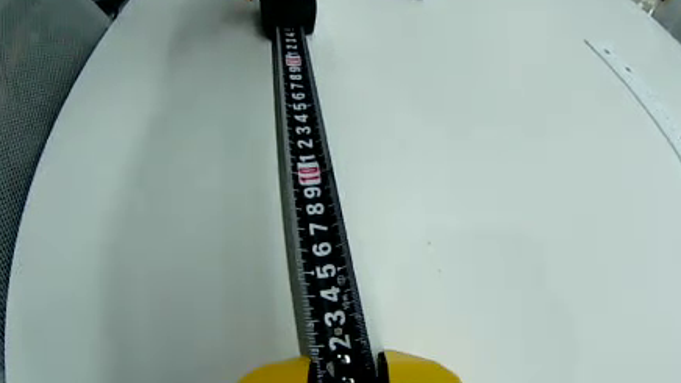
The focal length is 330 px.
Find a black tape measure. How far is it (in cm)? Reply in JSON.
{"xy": [324, 283], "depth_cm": 13.1}
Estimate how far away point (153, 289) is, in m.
0.138
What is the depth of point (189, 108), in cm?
20.2
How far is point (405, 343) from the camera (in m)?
0.133
